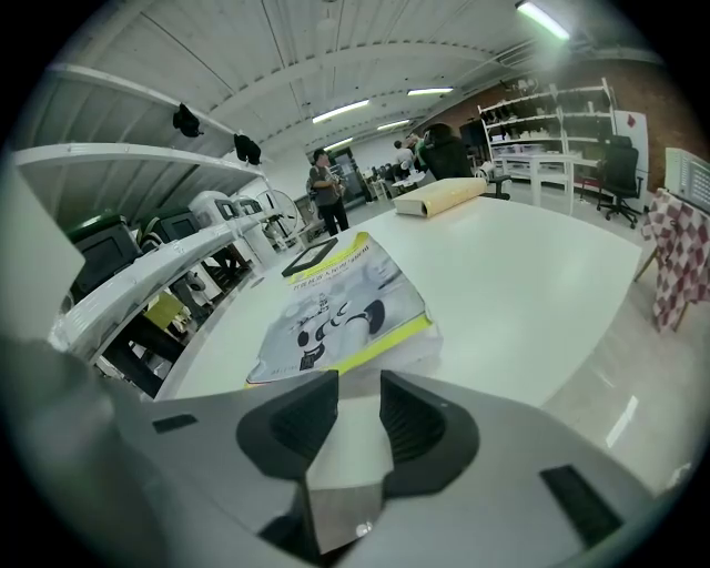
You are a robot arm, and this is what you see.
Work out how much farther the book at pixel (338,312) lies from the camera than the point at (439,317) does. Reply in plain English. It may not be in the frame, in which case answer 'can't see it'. The difference in camera distance, the book at pixel (338,312) minus the point at (439,317), is 47 millimeters.
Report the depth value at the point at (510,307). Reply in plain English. The point at (510,307) appears at a camera distance of 112 millimeters.
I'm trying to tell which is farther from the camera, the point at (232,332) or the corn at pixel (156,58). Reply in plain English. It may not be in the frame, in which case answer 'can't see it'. can't see it
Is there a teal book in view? No
